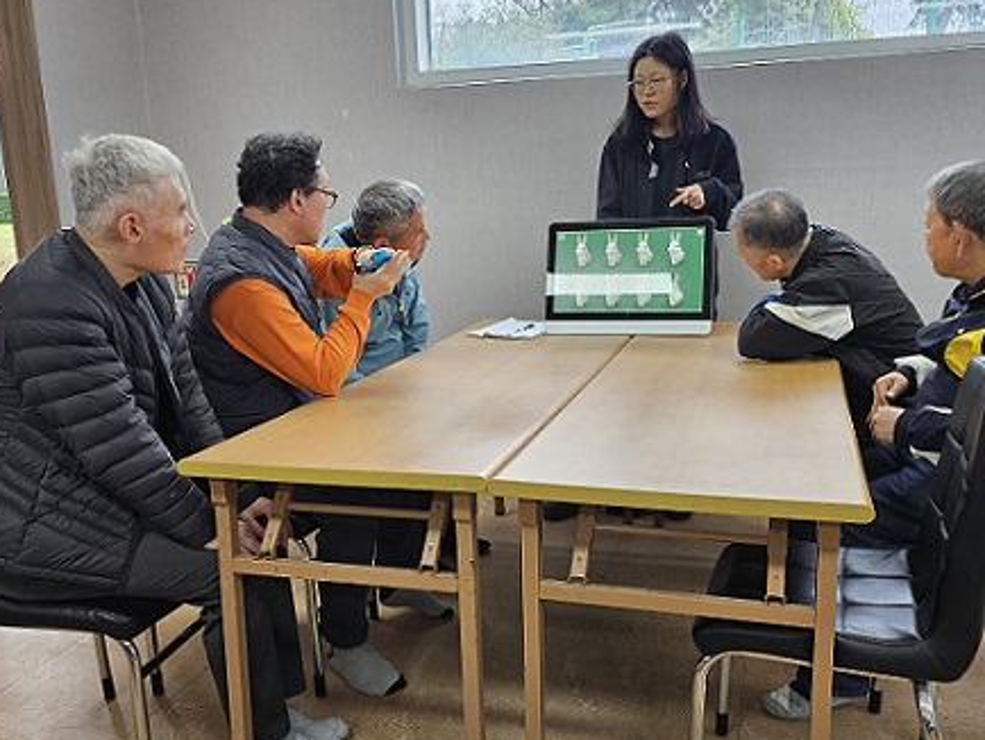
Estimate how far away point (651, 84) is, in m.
3.142
